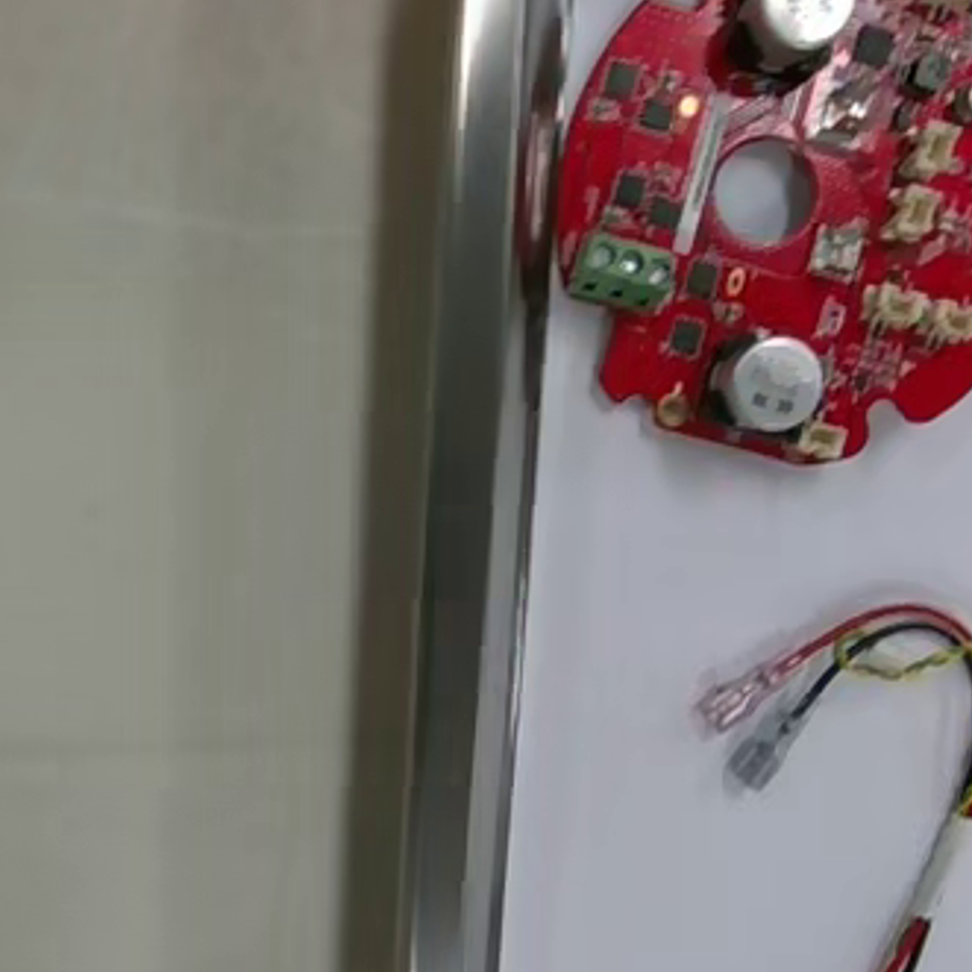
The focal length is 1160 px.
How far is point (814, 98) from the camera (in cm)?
20.6
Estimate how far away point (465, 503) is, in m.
0.187
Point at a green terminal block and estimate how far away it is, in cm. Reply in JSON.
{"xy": [606, 268], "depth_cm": 20.5}
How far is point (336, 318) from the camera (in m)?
0.205
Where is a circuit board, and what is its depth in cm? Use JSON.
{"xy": [932, 209], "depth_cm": 21.0}
